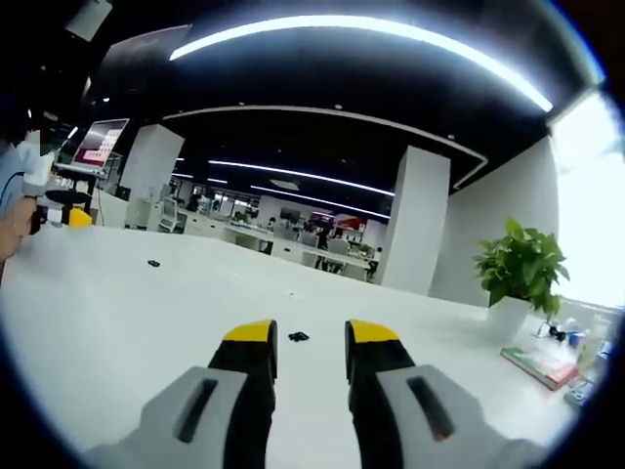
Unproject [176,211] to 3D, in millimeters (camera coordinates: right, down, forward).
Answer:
(-2287, -362, 2896)

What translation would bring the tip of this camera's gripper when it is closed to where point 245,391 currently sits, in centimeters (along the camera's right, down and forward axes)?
(-3.3, -0.3, -7.8)

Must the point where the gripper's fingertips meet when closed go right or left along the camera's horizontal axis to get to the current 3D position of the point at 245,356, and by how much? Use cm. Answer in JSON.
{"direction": "left", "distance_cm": 3.9}

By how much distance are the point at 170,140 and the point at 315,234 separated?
4348mm

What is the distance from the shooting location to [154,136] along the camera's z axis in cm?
336.3

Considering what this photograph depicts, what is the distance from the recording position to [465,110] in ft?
4.845

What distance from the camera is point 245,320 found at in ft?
0.969

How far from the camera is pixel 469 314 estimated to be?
0.642 m

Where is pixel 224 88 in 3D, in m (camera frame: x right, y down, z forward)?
(-1.300, -2.129, 2.264)

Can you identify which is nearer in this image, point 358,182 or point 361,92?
point 361,92

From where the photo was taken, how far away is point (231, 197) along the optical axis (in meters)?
4.370

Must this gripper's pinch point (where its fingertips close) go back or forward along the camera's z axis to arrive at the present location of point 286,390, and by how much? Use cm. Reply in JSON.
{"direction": "forward", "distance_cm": 3.4}

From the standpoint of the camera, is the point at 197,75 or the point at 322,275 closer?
the point at 322,275

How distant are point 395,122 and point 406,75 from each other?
0.830 metres

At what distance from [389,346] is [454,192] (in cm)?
425.4

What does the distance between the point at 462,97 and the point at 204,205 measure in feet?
16.473

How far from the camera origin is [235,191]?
14.362 ft

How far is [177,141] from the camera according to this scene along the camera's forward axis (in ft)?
13.288

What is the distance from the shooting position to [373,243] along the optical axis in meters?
4.196

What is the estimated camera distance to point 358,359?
0.070 meters

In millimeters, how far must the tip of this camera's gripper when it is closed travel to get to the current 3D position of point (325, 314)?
325

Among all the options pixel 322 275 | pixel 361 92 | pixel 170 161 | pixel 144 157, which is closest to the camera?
pixel 322 275

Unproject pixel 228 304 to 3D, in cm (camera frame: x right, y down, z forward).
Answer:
(-15.3, 12.9, 33.5)

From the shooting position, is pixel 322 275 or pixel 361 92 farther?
pixel 361 92

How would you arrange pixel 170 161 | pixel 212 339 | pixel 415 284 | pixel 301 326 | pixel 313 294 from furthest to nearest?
pixel 170 161 > pixel 415 284 > pixel 313 294 > pixel 301 326 > pixel 212 339

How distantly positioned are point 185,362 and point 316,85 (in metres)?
2.656

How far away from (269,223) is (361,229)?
2001 mm
